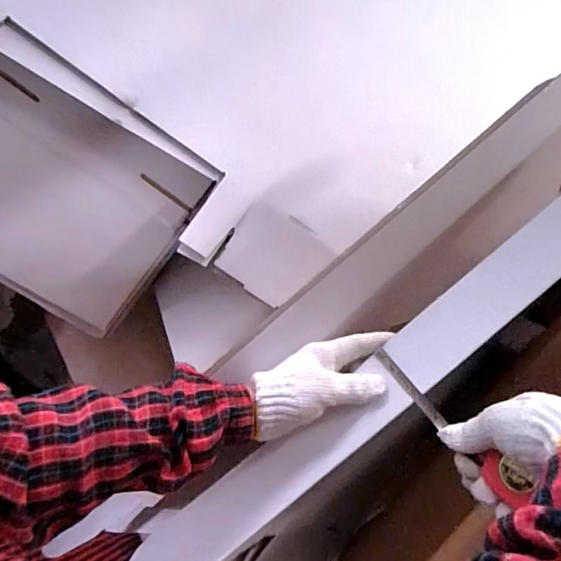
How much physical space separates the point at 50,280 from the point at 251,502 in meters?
0.48

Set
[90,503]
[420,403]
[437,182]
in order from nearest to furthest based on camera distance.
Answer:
[90,503] → [420,403] → [437,182]

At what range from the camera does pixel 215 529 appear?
0.38 m

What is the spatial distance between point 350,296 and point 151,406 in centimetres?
20.7

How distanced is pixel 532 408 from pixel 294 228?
0.41 meters

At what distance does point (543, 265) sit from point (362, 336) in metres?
0.18

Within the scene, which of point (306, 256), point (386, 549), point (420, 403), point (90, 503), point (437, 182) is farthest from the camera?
point (386, 549)

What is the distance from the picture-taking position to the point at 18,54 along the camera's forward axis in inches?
22.50

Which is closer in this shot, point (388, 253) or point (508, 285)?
point (508, 285)

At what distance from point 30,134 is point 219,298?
35.4 cm

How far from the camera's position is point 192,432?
12.93 inches

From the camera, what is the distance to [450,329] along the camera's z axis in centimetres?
38.0

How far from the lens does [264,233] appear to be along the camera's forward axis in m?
0.60

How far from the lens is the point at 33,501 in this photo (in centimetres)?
29.1

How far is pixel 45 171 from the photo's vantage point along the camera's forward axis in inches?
25.40

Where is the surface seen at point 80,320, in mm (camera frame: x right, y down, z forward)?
(-305, 63, 678)

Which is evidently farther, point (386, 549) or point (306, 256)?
point (386, 549)

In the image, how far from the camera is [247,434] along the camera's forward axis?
0.36 m

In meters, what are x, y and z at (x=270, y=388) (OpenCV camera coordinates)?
(-0.006, 0.094, 0.364)

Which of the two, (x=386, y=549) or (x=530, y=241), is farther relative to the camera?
(x=386, y=549)

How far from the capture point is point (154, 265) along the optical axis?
681 mm

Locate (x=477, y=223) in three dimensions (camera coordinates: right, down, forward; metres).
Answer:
(0.228, -0.065, 0.464)

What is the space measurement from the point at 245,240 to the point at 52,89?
1.069ft
